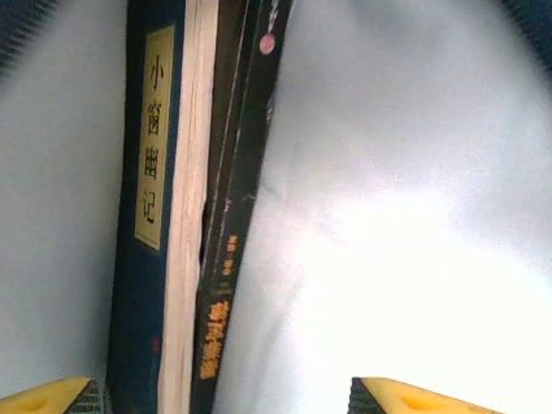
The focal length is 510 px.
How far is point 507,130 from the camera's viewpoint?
148mm

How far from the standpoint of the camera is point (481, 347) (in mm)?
158

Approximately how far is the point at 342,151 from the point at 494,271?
0.070m

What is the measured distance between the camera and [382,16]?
0.179 m

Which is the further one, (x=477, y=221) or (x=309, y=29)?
(x=309, y=29)

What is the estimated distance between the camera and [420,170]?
171 millimetres

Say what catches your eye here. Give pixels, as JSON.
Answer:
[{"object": "navy book", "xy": [147, 153]}, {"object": "black book", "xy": [242, 192]}]

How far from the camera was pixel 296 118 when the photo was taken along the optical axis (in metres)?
0.215

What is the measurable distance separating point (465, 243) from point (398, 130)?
0.043 meters

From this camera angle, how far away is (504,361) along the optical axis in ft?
0.501

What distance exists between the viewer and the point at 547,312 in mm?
143

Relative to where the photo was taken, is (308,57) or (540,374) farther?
(308,57)

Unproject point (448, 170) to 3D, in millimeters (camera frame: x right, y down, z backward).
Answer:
(53, -11, -163)

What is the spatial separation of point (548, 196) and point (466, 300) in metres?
0.039

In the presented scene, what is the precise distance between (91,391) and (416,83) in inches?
5.34

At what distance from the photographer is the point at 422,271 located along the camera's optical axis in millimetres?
172

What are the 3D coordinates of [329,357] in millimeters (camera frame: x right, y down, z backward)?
(21, 60, -208)

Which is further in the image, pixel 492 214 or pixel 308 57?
pixel 308 57
